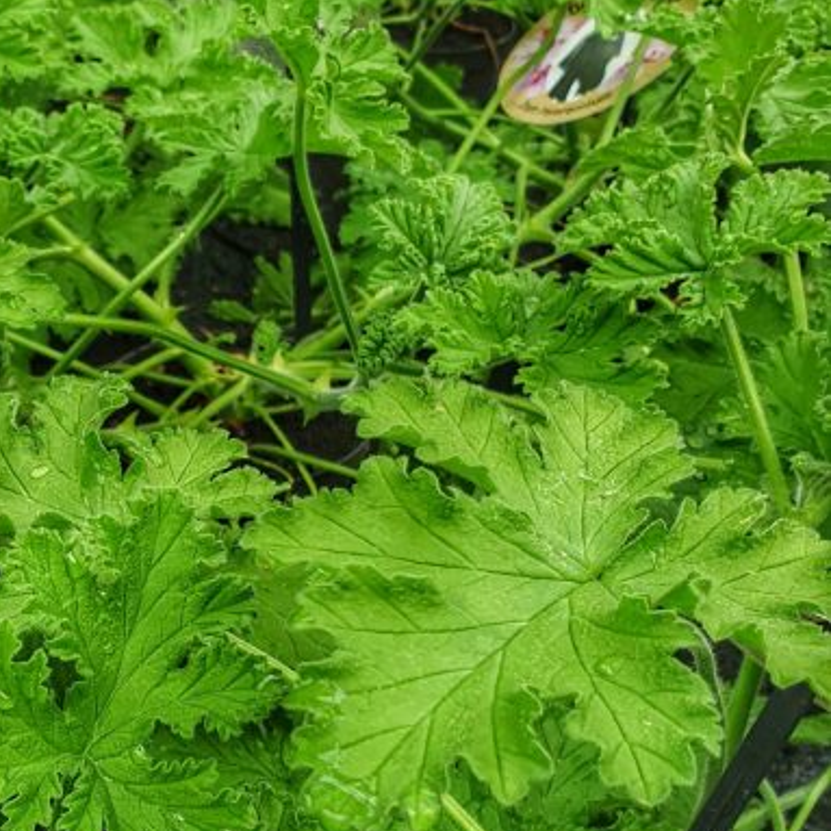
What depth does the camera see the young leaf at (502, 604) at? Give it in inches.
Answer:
13.9 inches
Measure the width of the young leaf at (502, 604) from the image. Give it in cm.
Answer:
8.4 centimetres
